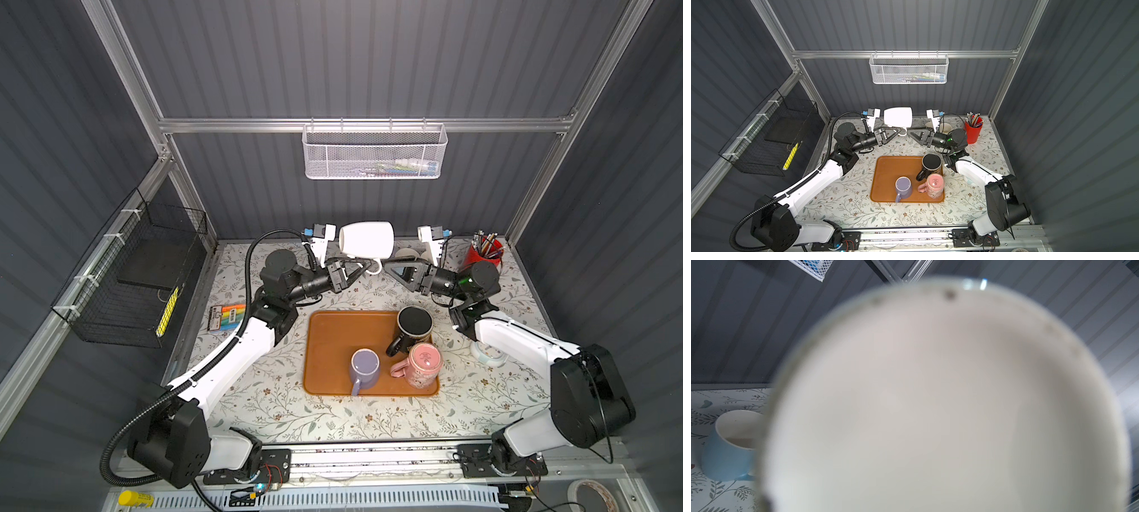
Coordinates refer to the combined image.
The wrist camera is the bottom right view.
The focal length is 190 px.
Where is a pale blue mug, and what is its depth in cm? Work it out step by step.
Pixel: (728, 453)
Edges: (723, 481), (736, 409)
Span in the image = √((736 − 723)² + (481 − 409)²) = 73 px
Physical span ≈ 12.1 cm
Depth = focal length × physical span ÷ span in the image = 190 × 12.1 ÷ 73 = 31.5 cm
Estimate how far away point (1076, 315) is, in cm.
58.2
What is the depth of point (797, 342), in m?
0.542
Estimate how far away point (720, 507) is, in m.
0.313
